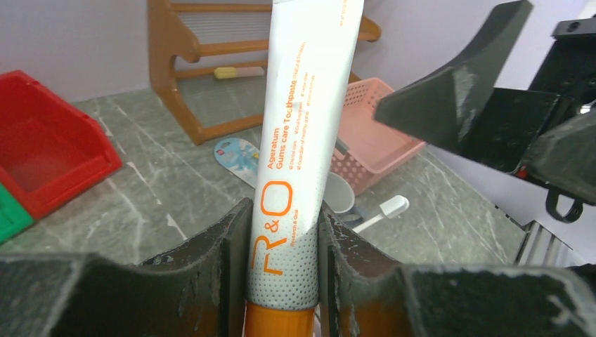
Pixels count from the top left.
**What's the z-distance of the surface at (x=509, y=256) from the camera?**
60.2cm.

**The surface at (x=21, y=129): more than 20cm from the lens or not? Answer yes or no.**
Yes.

**Determine whether the surface at (x=41, y=177) is located at a distance greater than 54cm from the camera. Answer yes or no.**
No.

